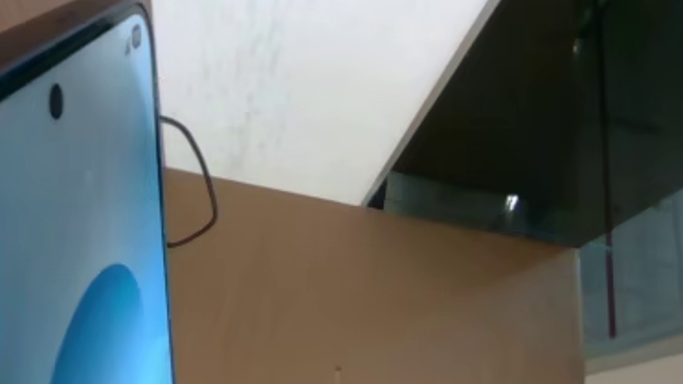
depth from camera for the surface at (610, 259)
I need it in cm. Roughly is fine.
Maybe 265 cm.
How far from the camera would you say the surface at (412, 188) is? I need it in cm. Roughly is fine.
It's about 115 cm away.
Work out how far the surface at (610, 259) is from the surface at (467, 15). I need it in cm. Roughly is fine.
Estimated: 229 cm.
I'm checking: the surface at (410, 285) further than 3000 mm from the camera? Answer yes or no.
no
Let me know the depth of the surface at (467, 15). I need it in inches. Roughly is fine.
Around 26 in.
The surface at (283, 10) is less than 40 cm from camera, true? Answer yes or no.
no
